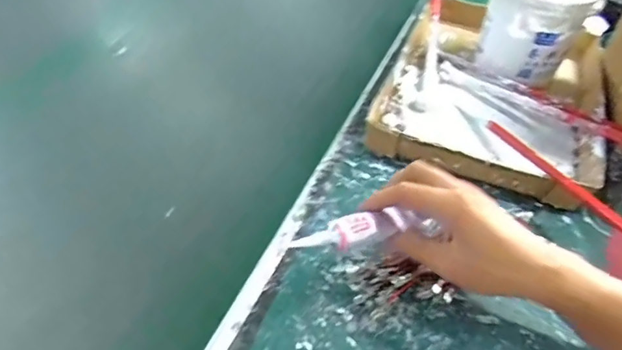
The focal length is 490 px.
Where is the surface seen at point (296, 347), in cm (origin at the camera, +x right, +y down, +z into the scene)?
(-1.1, 13.6, 39.0)

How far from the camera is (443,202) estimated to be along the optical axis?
13.91 inches

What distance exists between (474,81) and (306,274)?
1.118 feet

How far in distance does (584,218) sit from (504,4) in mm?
263

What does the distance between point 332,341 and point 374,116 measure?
24.8 cm

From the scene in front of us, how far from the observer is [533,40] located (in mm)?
573

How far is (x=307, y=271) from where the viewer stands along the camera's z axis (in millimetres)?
435

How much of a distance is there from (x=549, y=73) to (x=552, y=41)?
0.162 ft

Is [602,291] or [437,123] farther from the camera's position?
[437,123]

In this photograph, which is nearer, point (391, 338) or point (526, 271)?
point (526, 271)

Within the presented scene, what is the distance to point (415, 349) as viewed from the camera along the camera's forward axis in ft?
1.267

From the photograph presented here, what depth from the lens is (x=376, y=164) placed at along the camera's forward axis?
527 mm

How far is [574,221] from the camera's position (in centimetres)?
47.6

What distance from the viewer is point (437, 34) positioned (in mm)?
689

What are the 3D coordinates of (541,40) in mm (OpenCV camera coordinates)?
(268, -156, 569)

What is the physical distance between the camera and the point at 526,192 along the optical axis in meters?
0.490

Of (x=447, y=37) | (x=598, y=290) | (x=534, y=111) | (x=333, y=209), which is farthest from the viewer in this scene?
(x=447, y=37)

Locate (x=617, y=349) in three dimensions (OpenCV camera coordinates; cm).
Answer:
(20.8, 11.9, 33.3)

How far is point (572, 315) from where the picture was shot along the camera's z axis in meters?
0.339

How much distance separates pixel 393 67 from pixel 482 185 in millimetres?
201

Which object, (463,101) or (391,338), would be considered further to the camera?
(463,101)

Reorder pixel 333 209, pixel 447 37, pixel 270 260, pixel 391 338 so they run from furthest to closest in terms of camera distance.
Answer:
pixel 447 37
pixel 333 209
pixel 270 260
pixel 391 338

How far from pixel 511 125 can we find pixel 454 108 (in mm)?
71
